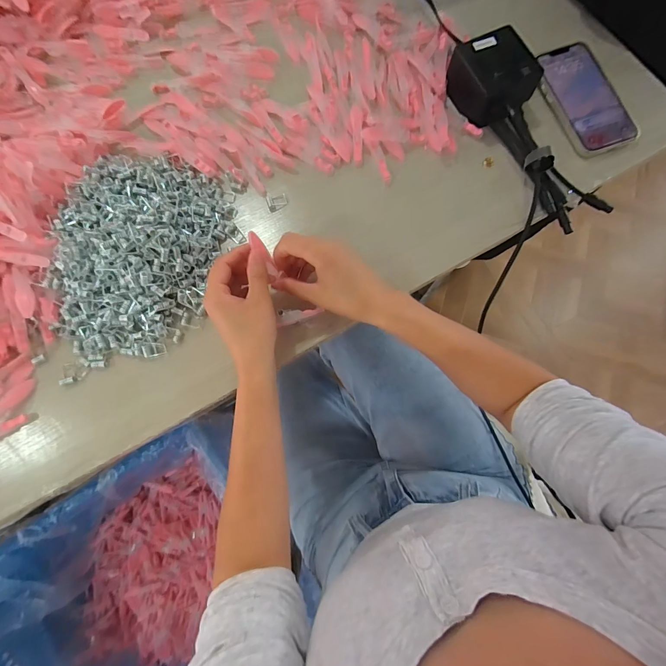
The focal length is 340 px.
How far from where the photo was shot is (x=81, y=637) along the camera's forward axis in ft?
2.923

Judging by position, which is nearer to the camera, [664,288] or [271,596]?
[271,596]

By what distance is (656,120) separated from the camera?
0.399 metres

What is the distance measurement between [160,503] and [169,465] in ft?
0.656

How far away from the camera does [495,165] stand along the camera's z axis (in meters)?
0.401

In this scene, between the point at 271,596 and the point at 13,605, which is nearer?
the point at 271,596

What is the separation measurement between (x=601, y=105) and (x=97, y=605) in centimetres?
144.5

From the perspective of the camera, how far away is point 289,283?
1.113 ft

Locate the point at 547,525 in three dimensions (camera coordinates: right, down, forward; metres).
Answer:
(0.142, 0.128, 0.227)

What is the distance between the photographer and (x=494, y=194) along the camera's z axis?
0.395 m

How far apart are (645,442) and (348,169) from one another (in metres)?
0.374

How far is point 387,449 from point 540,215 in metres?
0.369

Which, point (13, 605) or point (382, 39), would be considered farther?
point (13, 605)

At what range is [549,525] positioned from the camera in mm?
228

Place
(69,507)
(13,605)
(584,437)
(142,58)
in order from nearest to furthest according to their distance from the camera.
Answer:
(584,437) → (142,58) → (69,507) → (13,605)

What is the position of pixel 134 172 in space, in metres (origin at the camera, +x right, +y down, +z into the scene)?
(-0.225, -0.182, 0.389)

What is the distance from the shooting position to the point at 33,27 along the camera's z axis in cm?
43.8

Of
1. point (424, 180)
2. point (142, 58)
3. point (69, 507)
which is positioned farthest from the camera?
point (69, 507)

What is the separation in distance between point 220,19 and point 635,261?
1.311 m

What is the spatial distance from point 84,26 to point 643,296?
4.923 ft

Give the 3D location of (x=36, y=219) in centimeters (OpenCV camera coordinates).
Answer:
(-31.4, -12.0, 36.3)

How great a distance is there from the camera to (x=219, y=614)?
262 mm

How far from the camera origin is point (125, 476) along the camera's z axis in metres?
0.701
